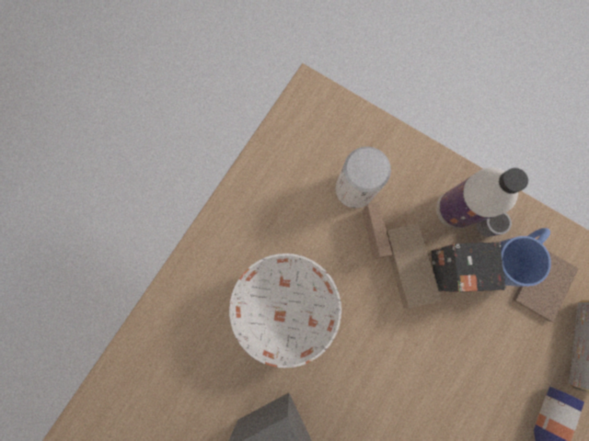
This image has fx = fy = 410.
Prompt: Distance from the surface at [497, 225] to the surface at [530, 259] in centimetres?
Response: 7 centimetres

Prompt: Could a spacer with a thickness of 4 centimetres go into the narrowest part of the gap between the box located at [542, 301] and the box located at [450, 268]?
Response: yep

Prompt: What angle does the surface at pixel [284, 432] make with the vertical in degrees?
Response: 90 degrees

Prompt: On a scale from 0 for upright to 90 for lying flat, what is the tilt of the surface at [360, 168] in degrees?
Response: 90 degrees

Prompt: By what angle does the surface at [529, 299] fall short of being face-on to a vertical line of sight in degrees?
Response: 0 degrees

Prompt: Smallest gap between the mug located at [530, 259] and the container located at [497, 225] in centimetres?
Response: 1 centimetre

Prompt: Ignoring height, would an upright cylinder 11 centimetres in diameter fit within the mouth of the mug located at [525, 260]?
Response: nope

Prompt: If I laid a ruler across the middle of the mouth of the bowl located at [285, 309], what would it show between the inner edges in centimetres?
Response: 15 centimetres

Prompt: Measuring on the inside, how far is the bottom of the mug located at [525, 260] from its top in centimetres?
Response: 7 centimetres

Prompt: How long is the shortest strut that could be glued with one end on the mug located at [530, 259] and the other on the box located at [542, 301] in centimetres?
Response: 1 centimetre

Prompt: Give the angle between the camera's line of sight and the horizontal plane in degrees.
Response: 80 degrees

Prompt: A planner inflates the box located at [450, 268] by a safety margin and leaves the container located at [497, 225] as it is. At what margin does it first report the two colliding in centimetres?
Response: 3 centimetres

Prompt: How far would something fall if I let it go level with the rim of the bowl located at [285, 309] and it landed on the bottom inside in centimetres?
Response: 8 centimetres

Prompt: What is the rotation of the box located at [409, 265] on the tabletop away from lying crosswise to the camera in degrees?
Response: 76 degrees

